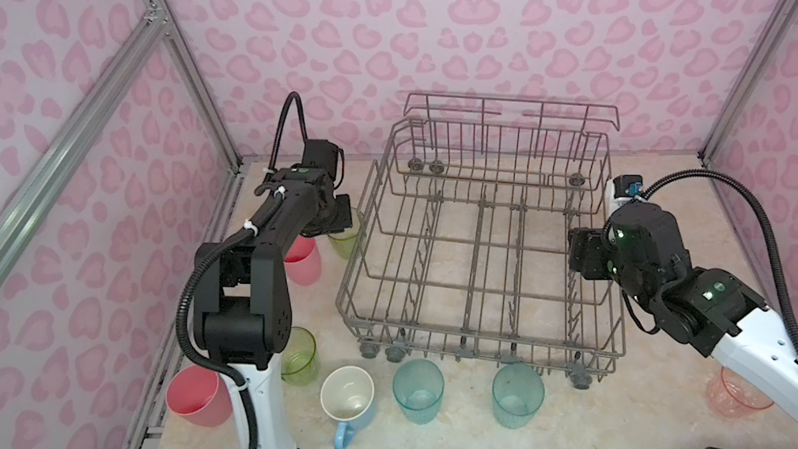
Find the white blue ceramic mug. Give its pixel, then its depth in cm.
(344, 388), 78.1 cm
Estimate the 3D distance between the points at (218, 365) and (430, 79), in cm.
73.5
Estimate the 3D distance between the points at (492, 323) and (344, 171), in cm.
39.6
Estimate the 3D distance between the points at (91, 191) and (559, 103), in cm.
91.9
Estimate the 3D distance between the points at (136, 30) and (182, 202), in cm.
35.4
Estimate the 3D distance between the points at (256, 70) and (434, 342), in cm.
68.4
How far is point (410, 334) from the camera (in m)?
0.897
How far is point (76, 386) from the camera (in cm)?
76.1
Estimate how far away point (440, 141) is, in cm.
113.2
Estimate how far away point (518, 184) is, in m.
1.107
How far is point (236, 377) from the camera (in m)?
0.562
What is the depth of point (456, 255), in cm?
104.4
